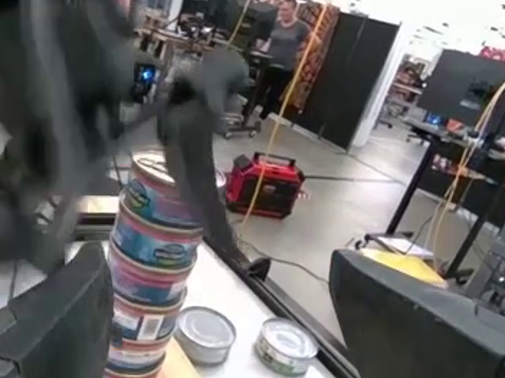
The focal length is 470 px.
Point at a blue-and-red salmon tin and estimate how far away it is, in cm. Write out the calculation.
Position in the image: (161, 246)
Endpoints: (115, 225), (194, 256)
Apparent size = √((194 − 115)² + (256 − 225)²) = 85 px
Physical size ≈ 7.7 cm
Distance = focal length × physical size / apparent size = 470 × 7.7 / 85 = 42.6 cm
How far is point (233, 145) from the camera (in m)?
4.91
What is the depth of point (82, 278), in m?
0.09
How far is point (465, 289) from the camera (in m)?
3.01
